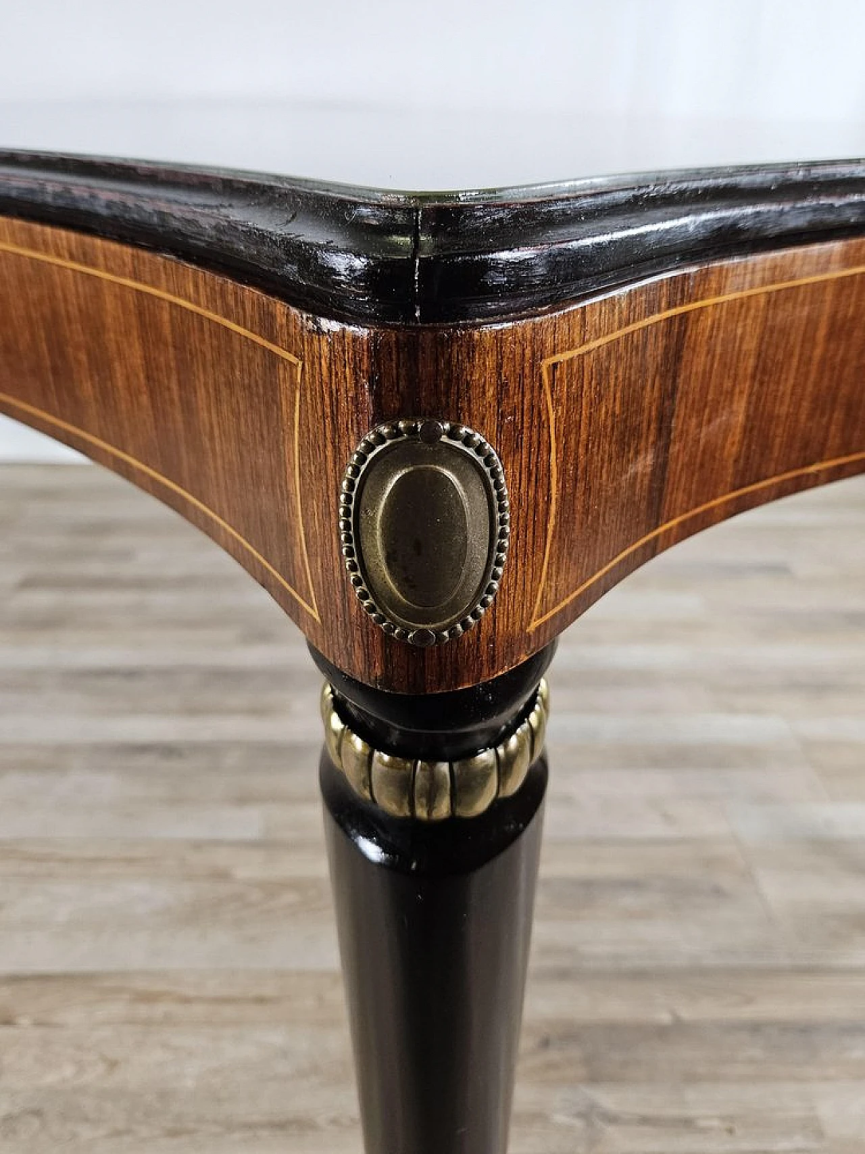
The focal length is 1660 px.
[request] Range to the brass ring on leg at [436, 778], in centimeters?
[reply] Roughly 48.3 cm
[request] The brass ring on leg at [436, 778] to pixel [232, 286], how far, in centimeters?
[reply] Roughly 15.1 cm
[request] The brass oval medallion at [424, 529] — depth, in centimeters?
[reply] Roughly 41.8 cm
